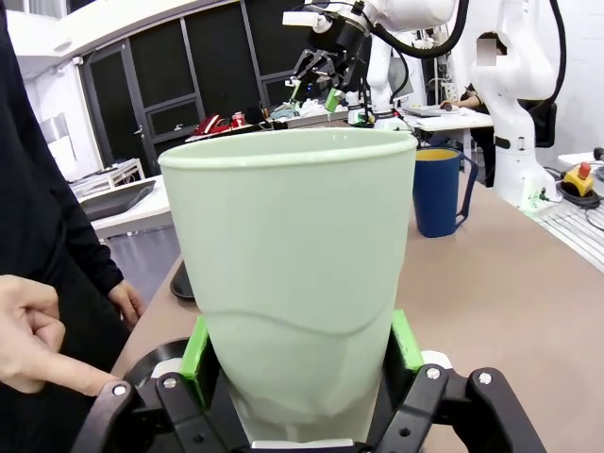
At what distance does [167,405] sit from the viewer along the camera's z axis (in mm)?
85

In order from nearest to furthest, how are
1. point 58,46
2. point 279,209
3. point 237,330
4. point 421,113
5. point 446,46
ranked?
point 279,209
point 237,330
point 446,46
point 421,113
point 58,46

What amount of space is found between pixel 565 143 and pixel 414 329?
371.3 cm

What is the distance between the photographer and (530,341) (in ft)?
0.835

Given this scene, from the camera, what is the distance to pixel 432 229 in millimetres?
465

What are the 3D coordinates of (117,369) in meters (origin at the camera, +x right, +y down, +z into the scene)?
(-0.207, 0.154, 0.325)

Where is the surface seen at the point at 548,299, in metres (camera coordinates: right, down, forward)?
(0.266, 0.072, 0.294)

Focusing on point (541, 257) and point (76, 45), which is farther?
point (76, 45)

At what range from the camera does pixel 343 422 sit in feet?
0.371

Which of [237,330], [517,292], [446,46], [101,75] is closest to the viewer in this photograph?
[237,330]

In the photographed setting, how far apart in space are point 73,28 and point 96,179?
7.902 feet

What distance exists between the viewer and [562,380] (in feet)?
0.665

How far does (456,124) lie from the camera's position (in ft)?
5.950

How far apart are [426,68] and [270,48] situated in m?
2.174

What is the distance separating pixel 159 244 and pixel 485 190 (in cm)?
302.9

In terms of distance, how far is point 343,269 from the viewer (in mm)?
82

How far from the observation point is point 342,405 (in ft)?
0.351

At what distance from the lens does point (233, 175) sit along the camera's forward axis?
7.0cm

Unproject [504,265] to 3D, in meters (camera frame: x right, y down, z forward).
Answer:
(0.252, 0.041, 0.371)

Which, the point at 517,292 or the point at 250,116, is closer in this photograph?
the point at 517,292

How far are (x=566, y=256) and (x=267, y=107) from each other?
14.887ft

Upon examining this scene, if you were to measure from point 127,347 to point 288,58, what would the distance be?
4583mm
